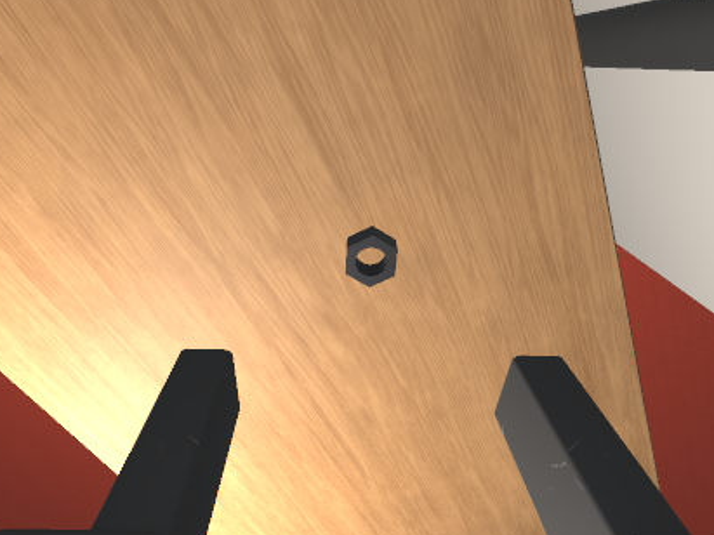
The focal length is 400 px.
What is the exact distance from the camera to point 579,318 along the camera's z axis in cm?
35.4

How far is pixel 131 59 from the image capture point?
261mm

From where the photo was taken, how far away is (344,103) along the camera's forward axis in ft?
0.900

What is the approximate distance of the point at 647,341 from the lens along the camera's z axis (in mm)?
1532

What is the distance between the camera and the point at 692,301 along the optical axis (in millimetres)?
1453

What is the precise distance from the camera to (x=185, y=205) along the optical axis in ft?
1.005

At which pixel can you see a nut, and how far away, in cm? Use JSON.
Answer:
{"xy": [370, 270], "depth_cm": 32.1}

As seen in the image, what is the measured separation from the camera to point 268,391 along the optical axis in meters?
0.395

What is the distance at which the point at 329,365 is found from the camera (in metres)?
0.379
